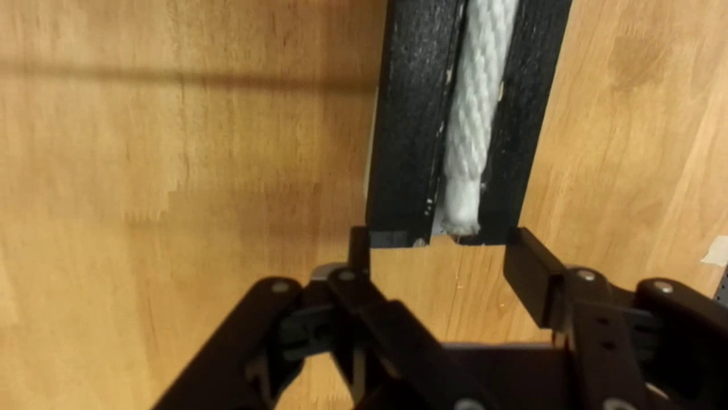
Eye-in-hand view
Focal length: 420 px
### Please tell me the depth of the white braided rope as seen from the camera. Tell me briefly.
About 14.7 cm from the camera.

